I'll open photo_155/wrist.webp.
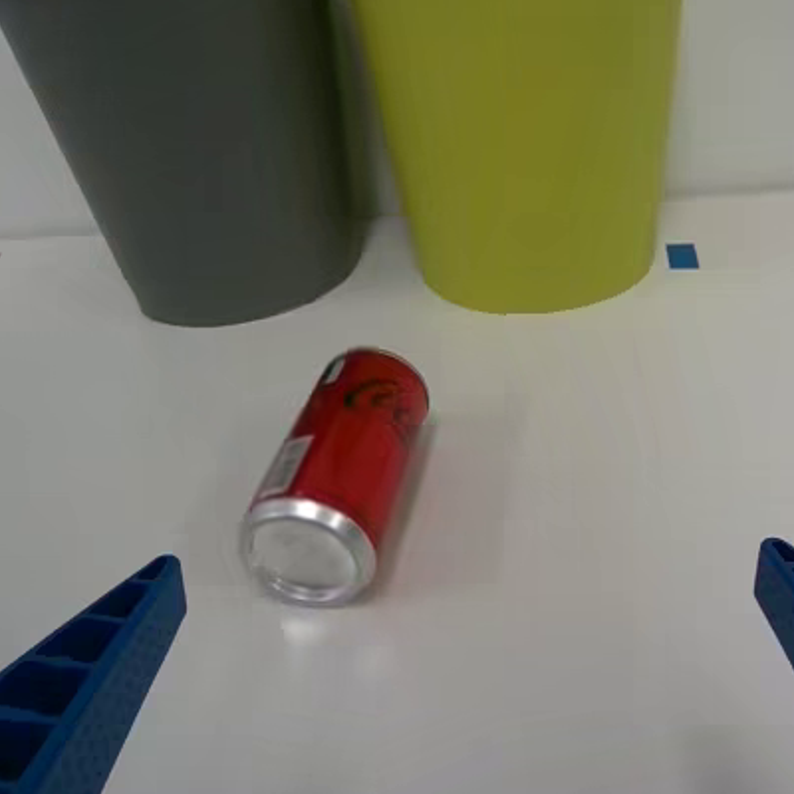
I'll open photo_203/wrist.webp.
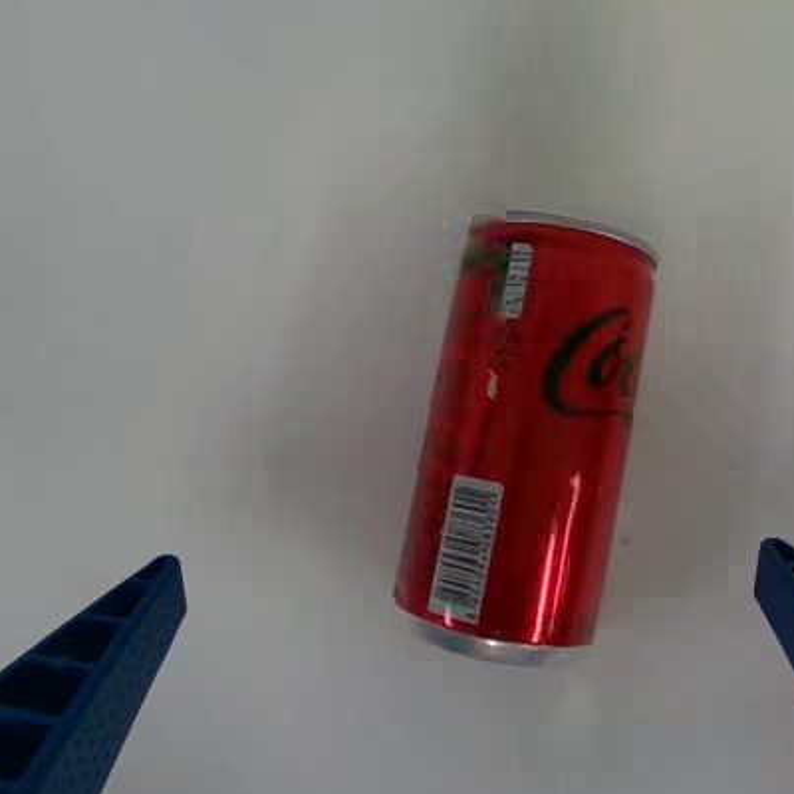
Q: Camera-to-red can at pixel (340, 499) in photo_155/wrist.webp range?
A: Close to 10.9 inches.
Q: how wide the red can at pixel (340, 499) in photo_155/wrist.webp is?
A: I'd say 2.0 inches.
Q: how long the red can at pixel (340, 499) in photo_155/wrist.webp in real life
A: around 4.4 inches
